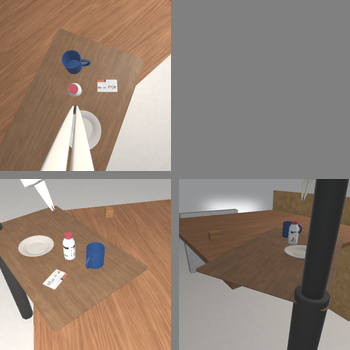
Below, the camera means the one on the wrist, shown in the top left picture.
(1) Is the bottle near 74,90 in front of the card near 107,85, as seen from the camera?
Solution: Yes
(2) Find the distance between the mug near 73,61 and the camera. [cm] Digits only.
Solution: 36.0
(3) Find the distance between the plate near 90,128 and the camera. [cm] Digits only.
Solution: 32.7
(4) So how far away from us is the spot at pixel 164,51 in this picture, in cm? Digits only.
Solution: 38.5
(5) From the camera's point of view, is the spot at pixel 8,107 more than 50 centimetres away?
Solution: No
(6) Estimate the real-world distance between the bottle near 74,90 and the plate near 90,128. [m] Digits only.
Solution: 0.191
